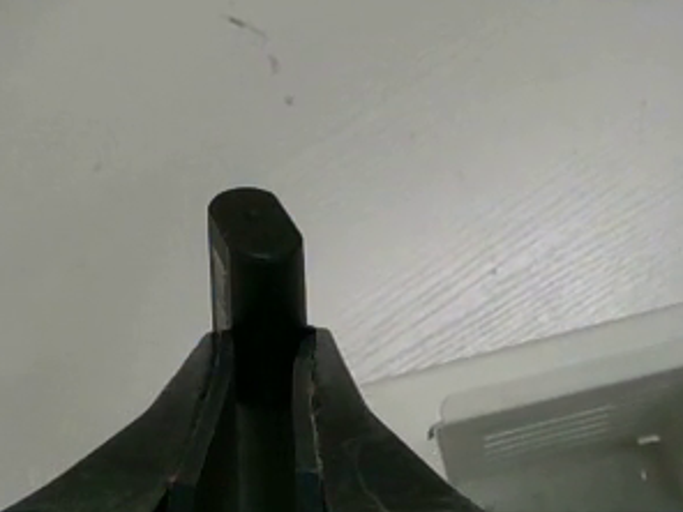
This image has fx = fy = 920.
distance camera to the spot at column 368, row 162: 39.7 centimeters
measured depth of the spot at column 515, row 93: 40.1 centimeters
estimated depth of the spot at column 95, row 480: 8.7 centimeters
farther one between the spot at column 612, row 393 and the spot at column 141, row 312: the spot at column 141, row 312
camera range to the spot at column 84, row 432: 36.6 centimeters
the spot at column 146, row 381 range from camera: 37.1 centimeters
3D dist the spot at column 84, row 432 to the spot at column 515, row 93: 23.2 centimeters
